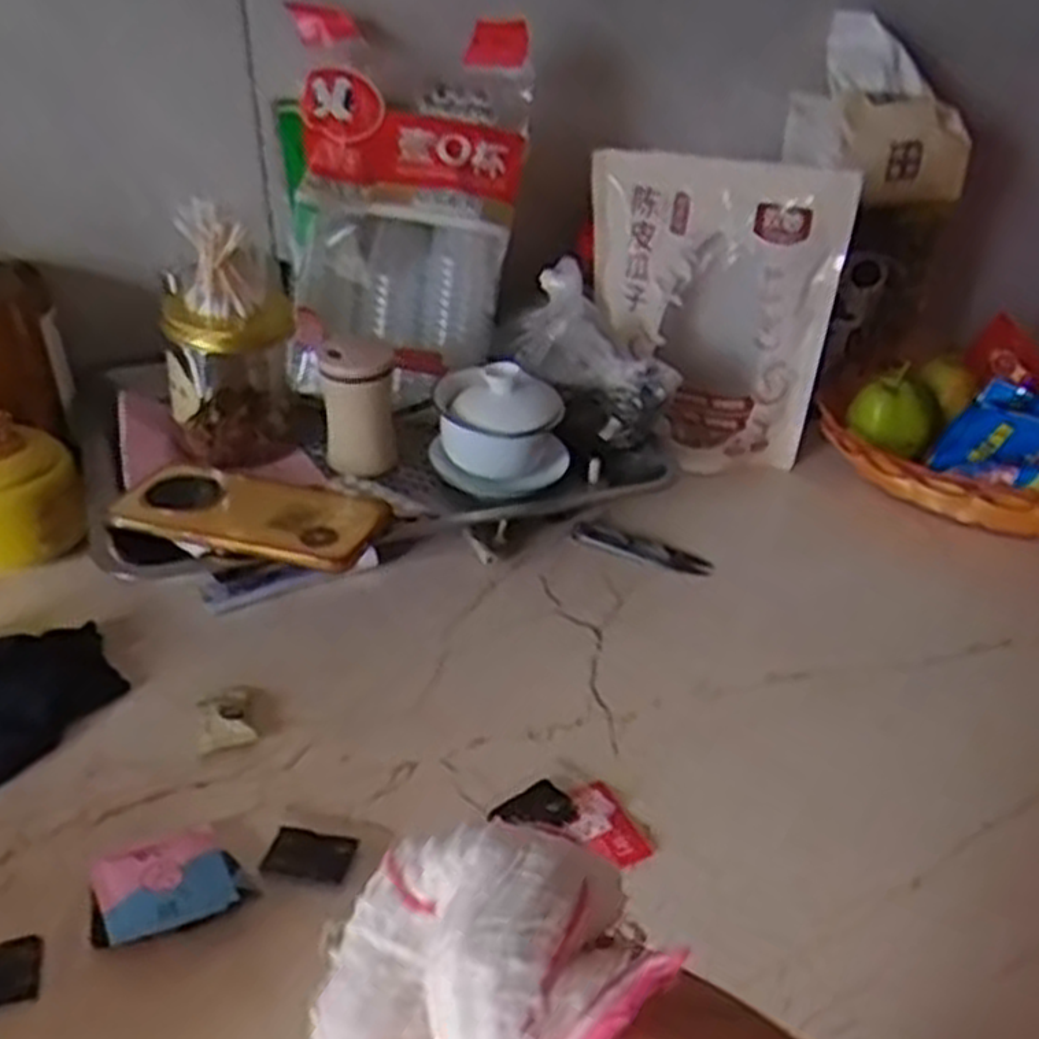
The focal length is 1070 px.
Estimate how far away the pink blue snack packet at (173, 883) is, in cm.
51.4
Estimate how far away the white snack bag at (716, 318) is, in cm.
82.4
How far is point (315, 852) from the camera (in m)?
0.54
